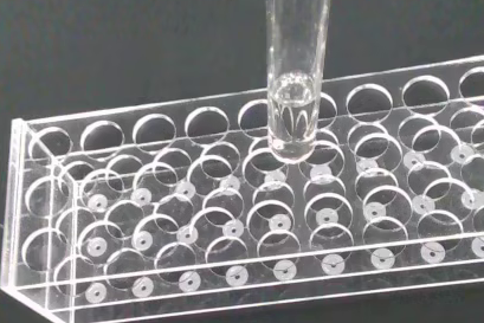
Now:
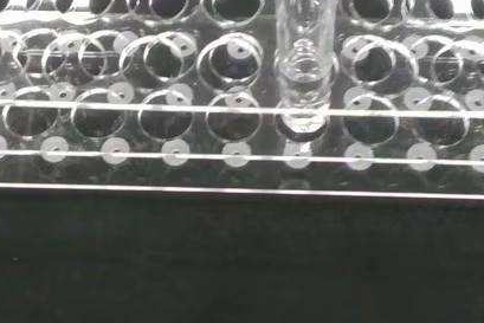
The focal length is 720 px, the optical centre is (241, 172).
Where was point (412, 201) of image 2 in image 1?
[431, 291]
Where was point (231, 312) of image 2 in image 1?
out of view
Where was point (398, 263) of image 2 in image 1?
out of view
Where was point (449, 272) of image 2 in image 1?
out of view
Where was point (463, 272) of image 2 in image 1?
out of view
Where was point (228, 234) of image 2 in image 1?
out of view
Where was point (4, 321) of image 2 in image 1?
out of view
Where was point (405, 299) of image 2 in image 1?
out of view
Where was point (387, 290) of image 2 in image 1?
out of view
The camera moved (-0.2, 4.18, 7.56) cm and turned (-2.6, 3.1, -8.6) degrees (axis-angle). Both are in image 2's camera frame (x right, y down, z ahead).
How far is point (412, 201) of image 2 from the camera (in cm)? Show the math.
In image 1: (431, 291)
Lens distortion: small
Without the rotation = (431, 291) rotated by (2.6, -3.1, 8.6) degrees = (372, 280)
Disparity in y = 280 − 201 = 79 px
Pixels from centre = 280 − 172 = 108 px
Depth = (focal length × move down − pixels from centre × move ahead) / disparity = (720 × 4.18 − 108 × 7.56) / 79 = (3009.6 − 816.48) / 79 = 2193.12 / 79 = 27.8 cm
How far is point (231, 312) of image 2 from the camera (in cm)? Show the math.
In image 1: out of view, so can't triangulate
Estimated depth ≈ 26.6 cm
